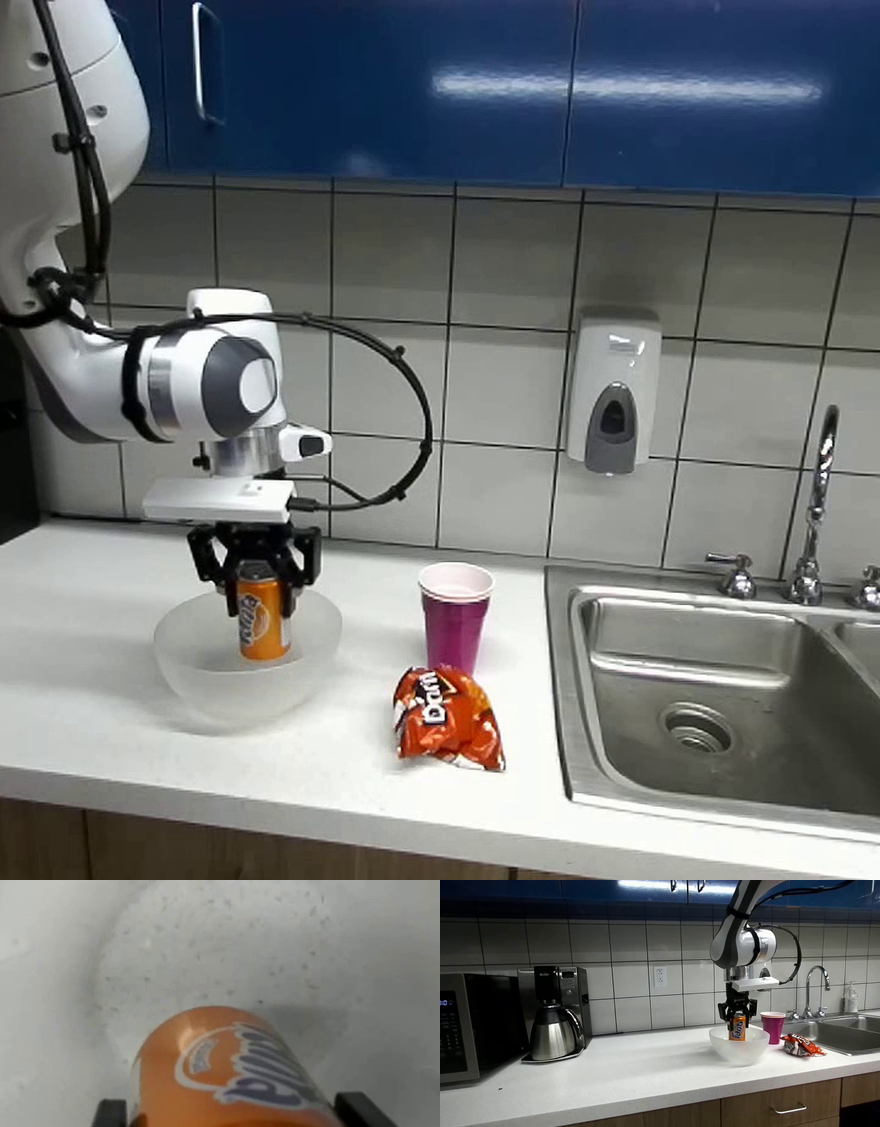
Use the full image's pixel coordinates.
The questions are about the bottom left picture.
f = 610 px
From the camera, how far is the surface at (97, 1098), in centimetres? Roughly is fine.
Looks like 25 cm.
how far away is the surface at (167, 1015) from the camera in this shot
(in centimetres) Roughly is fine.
It's roughly 26 cm from the lens.
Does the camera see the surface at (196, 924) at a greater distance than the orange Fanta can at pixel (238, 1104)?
yes
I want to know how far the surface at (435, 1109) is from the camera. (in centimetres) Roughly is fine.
About 25 cm.
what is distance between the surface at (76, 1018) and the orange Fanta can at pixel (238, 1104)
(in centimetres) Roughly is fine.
It's about 13 cm.
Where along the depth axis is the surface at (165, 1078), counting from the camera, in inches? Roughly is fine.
I'd estimate 6 in.
